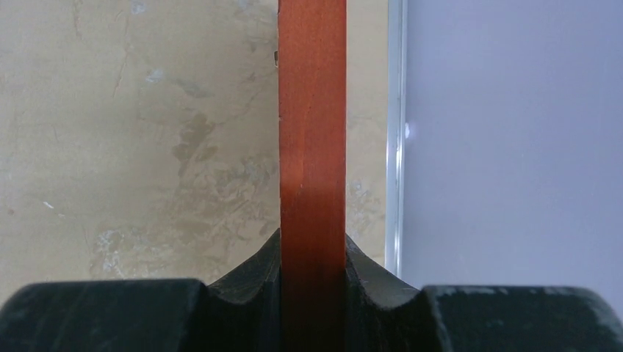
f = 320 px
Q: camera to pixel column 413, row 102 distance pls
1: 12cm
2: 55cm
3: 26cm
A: 2
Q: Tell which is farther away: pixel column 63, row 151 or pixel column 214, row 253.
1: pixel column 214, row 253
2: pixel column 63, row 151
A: 1
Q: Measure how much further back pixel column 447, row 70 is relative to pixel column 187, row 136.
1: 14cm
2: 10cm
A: 1
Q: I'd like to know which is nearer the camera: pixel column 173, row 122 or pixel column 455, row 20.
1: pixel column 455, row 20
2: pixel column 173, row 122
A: 2
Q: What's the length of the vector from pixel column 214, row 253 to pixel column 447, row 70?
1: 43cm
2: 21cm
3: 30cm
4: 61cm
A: 1
